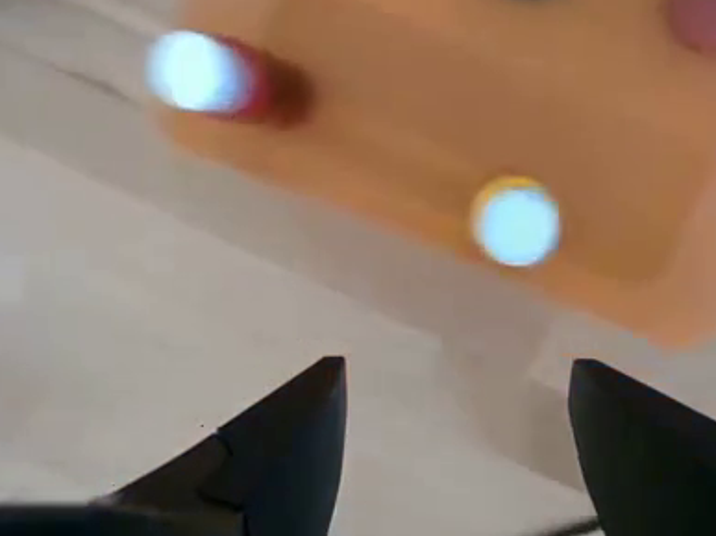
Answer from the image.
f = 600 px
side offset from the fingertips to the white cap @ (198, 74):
Left 8.5 cm.
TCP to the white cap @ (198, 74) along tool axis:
12.8 cm.
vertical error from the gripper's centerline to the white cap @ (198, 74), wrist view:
Up 5.0 cm.
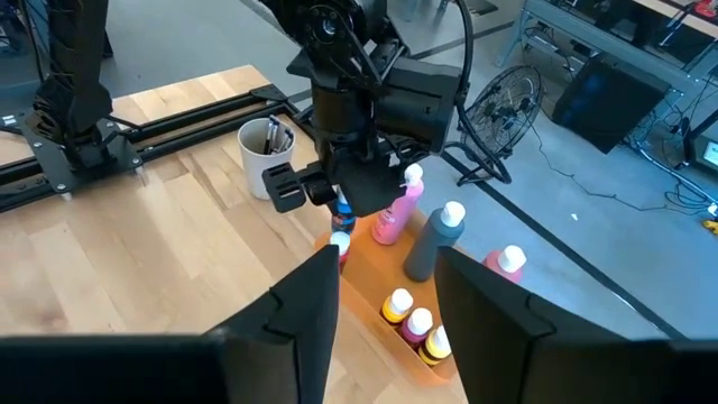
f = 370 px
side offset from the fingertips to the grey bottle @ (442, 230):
Right 10.4 cm.
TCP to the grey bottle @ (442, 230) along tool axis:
34.9 cm.
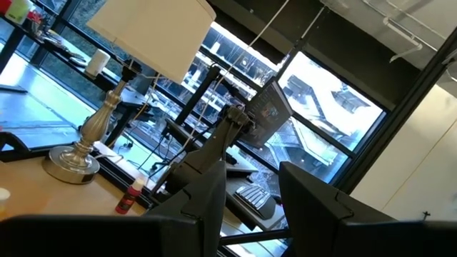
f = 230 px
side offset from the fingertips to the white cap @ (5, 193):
Left 34.5 cm.
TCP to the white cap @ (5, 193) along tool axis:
19.0 cm.
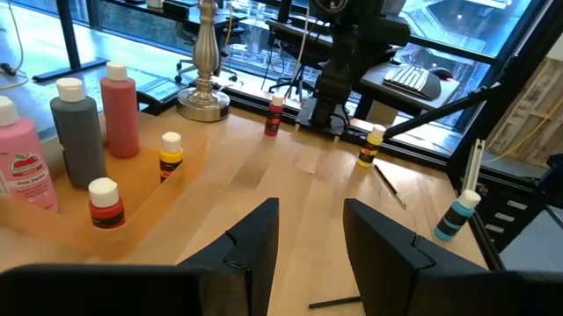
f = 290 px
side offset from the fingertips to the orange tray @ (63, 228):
Left 26.4 cm.
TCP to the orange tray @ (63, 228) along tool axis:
18.0 cm.
